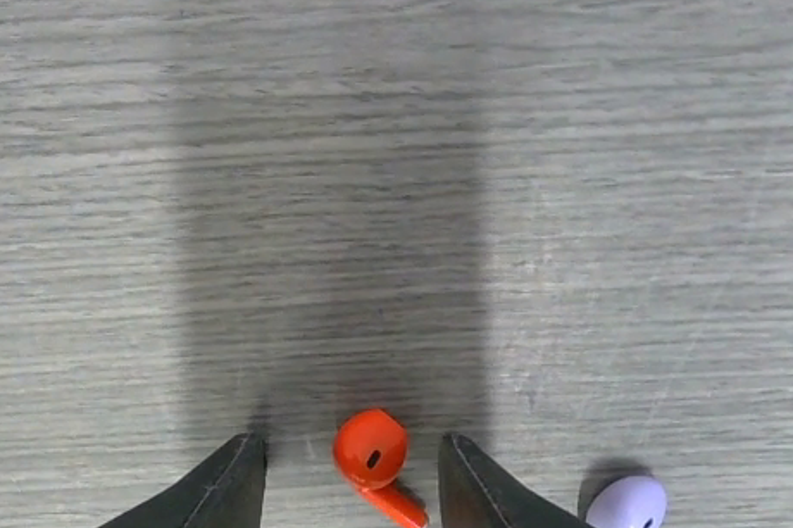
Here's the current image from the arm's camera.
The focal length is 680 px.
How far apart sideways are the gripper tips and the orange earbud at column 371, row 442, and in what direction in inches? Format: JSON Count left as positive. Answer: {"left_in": -0.2}
